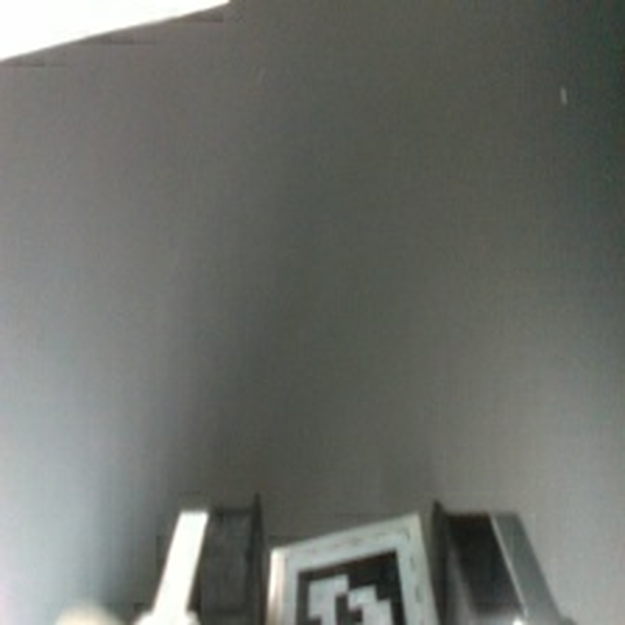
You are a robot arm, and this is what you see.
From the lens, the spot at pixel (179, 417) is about 19.5 centimeters away.
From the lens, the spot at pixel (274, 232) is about 18.0 centimeters away.
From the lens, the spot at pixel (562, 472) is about 20.7 centimeters away.
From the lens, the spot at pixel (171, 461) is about 20.0 centimeters away.
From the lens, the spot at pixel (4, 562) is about 20.7 centimeters away.
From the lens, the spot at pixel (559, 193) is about 18.0 centimeters away.
